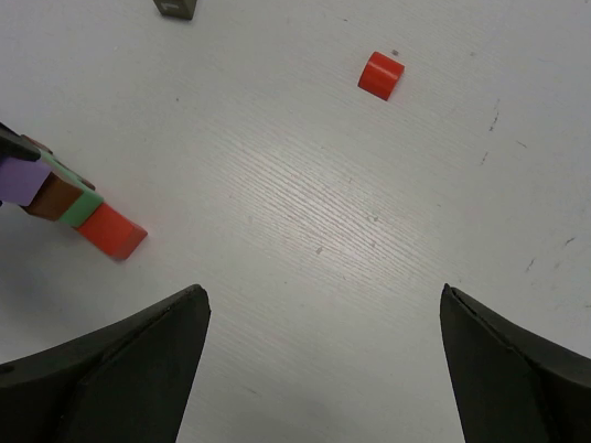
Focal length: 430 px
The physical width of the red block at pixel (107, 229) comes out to 4 cm.
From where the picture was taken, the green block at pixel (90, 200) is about 32 cm away.
